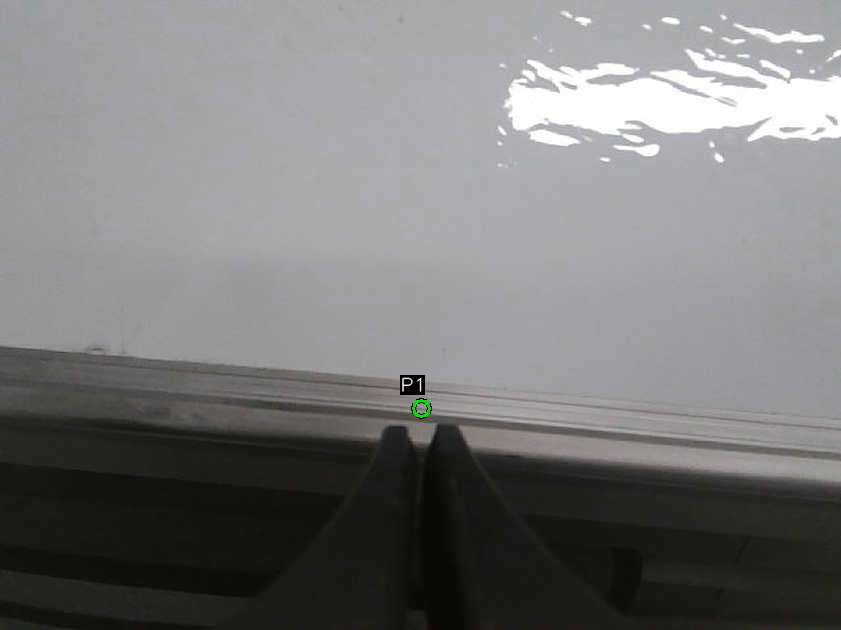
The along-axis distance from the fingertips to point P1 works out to 6.3 cm.
